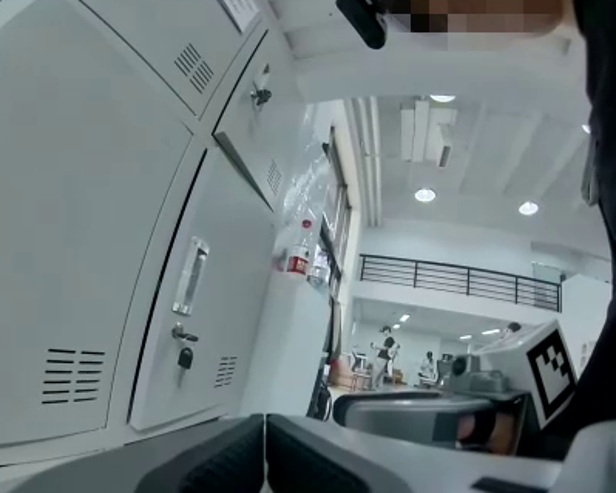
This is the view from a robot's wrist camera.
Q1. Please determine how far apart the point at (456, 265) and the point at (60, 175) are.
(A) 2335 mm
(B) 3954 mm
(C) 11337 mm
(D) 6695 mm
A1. D

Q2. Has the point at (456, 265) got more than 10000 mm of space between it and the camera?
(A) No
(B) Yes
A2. A

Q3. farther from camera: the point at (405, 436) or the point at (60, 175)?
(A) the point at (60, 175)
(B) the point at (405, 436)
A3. A

